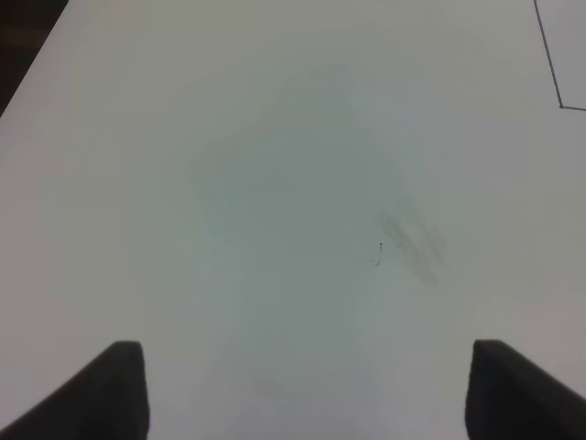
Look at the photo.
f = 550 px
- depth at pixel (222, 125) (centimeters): 45.6
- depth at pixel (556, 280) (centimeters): 39.9
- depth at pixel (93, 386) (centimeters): 9.8
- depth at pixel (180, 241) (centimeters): 39.6
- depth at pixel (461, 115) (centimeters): 47.8
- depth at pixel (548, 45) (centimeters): 53.3
